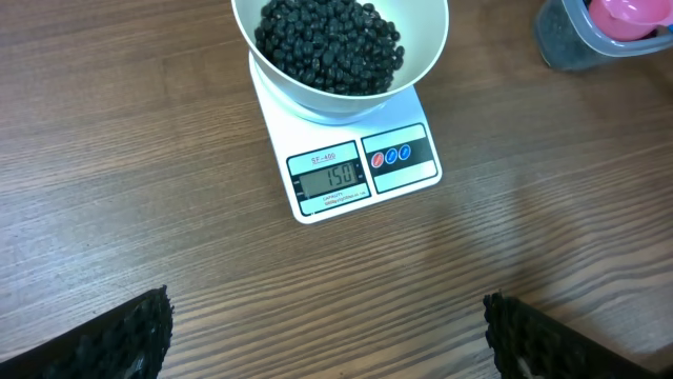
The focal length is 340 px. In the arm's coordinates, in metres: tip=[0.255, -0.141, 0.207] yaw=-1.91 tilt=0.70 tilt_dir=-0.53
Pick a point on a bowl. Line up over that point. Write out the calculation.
Bowl: pixel (419, 16)
Spot straight below the gripper: (296, 281)
Gap right in the image ≈ 0.094 m
Gap up in the image ≈ 0.229 m
Image right, in the arm's axes = (cos(yaw), sin(yaw)) = (cos(-1.91), sin(-1.91)) = (-0.333, -0.943)
Image up, in the arm's axes = (-sin(yaw), cos(yaw)) = (0.943, -0.333)
Move = gap right × image right + gap up × image up = 0.094 × (-0.333, -0.943) + 0.229 × (0.943, -0.333) = (0.185, -0.165) m
Target = tip + move = (0.255, -0.141) + (0.185, -0.165) = (0.440, -0.306) m
Length of the move = √(0.185² + (-0.165)²) = 0.248 m
Lined up before the move (within 0.02 m)? 0.248 ≥ 0.02, so no
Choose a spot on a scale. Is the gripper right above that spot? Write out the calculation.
Scale: pixel (359, 159)
Spot straight below the gripper: (296, 281)
Gap right in the image ≈ 0.053 m
Gap up in the image ≈ 0.111 m
Image right, in the arm's axes = (cos(yaw), sin(yaw)) = (cos(-1.91), sin(-1.91)) = (-0.333, -0.943)
Image up, in the arm's axes = (-sin(yaw), cos(yaw)) = (0.943, -0.333)
Move = gap right × image right + gap up × image up = 0.053 × (-0.333, -0.943) + 0.111 × (0.943, -0.333) = (0.087, -0.087) m
Target = tip + move = (0.255, -0.141) + (0.087, -0.087) = (0.342, -0.228) m
Length of the move = √(0.087² + (-0.087)²) = 0.123 m
Lined up (within 0.02 m)? 0.123 ≥ 0.02, so no
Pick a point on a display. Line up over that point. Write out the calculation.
Display: pixel (321, 182)
Spot straight below the gripper: (296, 281)
Gap right in the image ≈ 0.018 m
Gap up in the image ≈ 0.088 m
Image right, in the arm's axes = (cos(yaw), sin(yaw)) = (cos(-1.91), sin(-1.91)) = (-0.333, -0.943)
Image up, in the arm's axes = (-sin(yaw), cos(yaw)) = (0.943, -0.333)
Move = gap right × image right + gap up × image up = 0.018 × (-0.333, -0.943) + 0.088 × (0.943, -0.333) = (0.077, -0.046) m
Target = tip + move = (0.255, -0.141) + (0.077, -0.046) = (0.332, -0.187) m
Length of the move = √(0.077² + (-0.046)²) = 0.090 m
Lined up before the move (within 0.02 m)? 0.090 ≥ 0.02, so no
